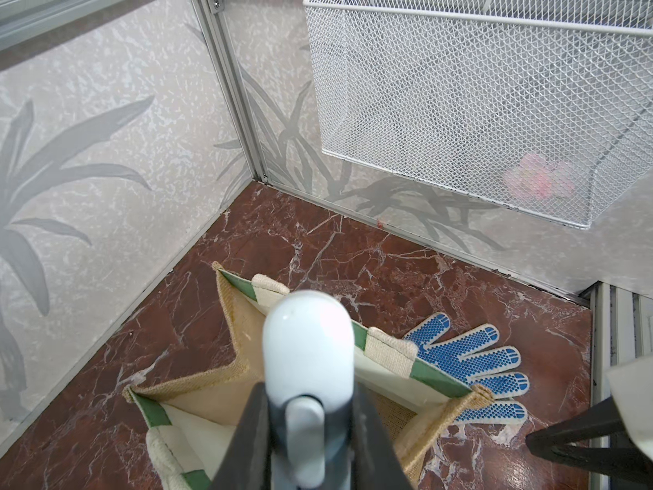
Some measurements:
At what distance from the camera does pixel (57, 137) appear? -> About 36.0 cm.
At what distance from the camera does pixel (256, 56) appear? -> About 50.3 cm.
At what distance from the camera does pixel (245, 136) appear? -> About 62.8 cm.
At what distance from the camera does pixel (36, 411) appear? -> About 43.1 cm.
At what distance from the camera does pixel (561, 76) appear? -> About 26.8 cm.
At what distance from the camera does pixel (245, 266) appear? -> About 54.6 cm.
